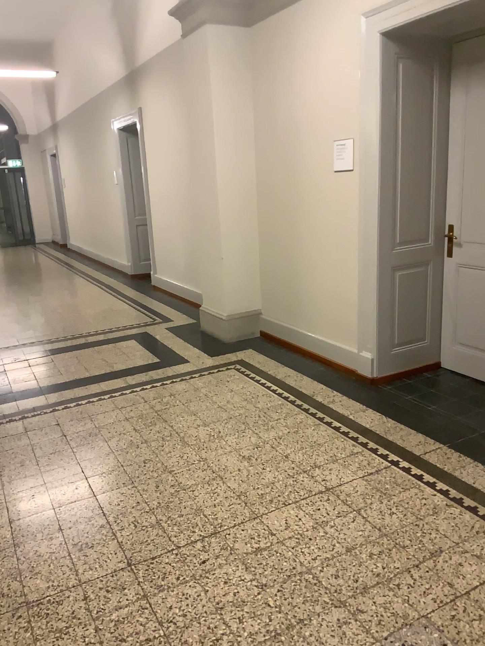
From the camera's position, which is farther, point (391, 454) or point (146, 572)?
point (391, 454)

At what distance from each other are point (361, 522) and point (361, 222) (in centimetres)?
209

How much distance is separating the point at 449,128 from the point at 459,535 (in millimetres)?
2691

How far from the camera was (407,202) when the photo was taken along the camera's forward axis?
3756mm

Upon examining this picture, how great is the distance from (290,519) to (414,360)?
6.81 ft

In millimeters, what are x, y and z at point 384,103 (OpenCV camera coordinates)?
(924, -1379, 3475)

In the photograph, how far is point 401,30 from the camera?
3291 millimetres

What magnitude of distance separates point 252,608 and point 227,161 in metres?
3.78

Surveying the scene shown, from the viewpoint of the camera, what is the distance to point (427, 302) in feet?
13.1

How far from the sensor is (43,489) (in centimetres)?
276

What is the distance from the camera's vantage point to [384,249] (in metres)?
3.75

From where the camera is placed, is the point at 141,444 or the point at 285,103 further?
the point at 285,103

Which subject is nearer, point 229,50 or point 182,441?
point 182,441

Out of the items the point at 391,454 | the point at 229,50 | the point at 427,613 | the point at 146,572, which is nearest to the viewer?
the point at 427,613

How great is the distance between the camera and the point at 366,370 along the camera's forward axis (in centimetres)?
397

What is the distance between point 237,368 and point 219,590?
2430 mm

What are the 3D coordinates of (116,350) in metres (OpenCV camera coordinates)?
(-1.16, 0.32, 4.95)

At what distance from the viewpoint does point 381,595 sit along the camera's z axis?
195 centimetres

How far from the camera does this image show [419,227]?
3822 mm

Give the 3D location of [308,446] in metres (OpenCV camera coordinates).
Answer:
(0.38, 0.75, 3.06)

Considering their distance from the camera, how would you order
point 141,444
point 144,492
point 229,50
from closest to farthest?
point 144,492 < point 141,444 < point 229,50

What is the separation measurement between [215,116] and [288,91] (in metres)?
0.72

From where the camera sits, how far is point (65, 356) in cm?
488
